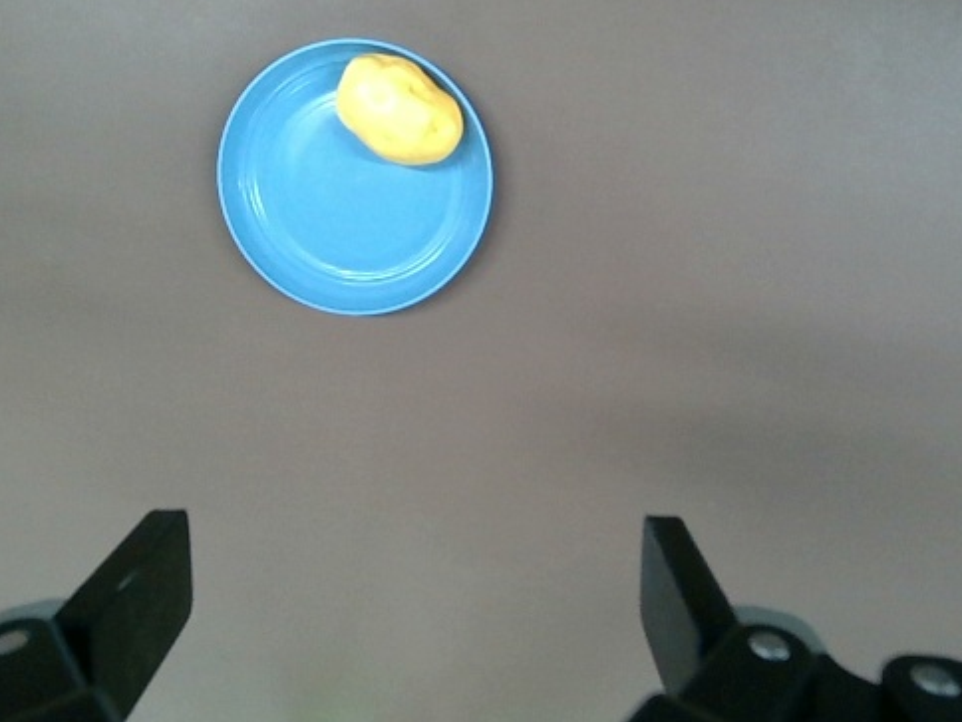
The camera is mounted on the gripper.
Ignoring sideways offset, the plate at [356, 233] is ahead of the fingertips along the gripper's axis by 41.7 centimeters.
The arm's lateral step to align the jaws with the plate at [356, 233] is 7.3 centimeters to the left.
